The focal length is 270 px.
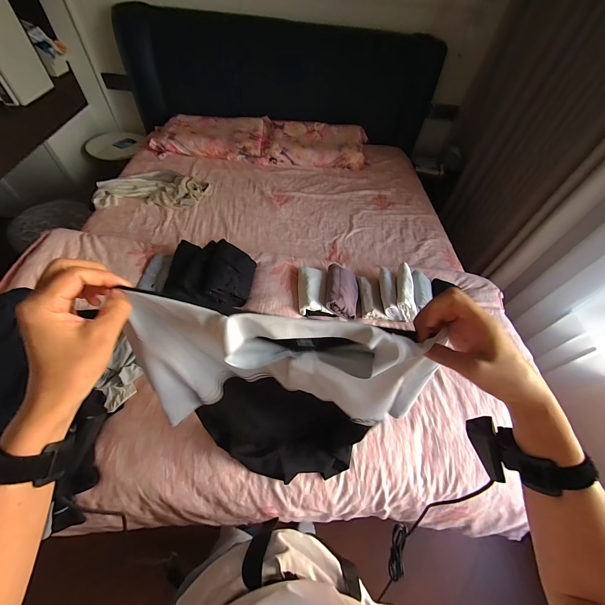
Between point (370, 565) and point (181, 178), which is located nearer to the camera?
point (370, 565)

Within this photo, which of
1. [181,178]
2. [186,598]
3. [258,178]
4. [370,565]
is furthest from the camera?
[258,178]

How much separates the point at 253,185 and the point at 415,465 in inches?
60.23

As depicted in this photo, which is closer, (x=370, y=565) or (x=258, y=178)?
(x=370, y=565)

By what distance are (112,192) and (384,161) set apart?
5.576 ft

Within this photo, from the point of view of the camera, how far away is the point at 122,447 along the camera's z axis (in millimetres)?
708

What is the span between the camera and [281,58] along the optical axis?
2.12 metres

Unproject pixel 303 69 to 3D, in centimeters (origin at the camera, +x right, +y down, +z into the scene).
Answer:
(0.9, -183.6, 214.5)

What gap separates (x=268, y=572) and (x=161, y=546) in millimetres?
997

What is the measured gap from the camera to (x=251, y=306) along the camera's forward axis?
3.264 feet

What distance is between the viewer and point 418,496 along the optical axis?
2.510ft

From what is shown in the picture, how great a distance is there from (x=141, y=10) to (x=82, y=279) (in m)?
2.34

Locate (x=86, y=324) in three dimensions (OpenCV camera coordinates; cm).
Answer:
(-18.8, 2.0, 23.8)

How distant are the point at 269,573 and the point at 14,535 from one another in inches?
11.55

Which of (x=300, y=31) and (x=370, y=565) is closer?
(x=370, y=565)

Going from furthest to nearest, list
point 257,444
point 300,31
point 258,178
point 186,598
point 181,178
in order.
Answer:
point 300,31, point 258,178, point 181,178, point 257,444, point 186,598

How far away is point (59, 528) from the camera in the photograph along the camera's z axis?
0.72m

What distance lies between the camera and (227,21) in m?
1.89

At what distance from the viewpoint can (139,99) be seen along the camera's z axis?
1939 millimetres

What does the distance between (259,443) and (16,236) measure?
189.0 cm

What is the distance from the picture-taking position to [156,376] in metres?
0.36

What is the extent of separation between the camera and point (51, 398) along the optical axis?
229mm

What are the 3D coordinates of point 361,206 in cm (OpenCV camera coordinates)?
(33.6, -54.5, 155.3)
